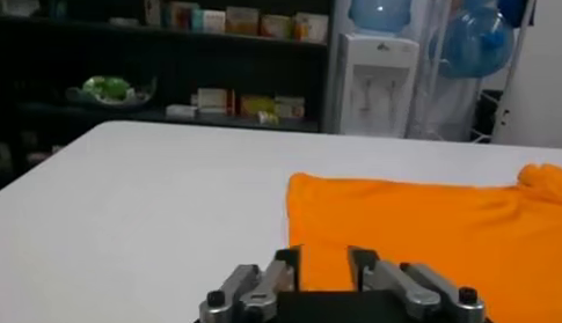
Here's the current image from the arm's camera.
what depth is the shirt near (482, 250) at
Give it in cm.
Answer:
36.2 centimetres
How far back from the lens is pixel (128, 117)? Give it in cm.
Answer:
177.5 centimetres
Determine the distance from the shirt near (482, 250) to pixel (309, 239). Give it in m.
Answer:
0.172 metres
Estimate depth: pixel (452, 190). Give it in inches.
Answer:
18.6 inches
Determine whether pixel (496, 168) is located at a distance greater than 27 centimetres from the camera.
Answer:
Yes
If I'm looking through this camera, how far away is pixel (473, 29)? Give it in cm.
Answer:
147.9 centimetres
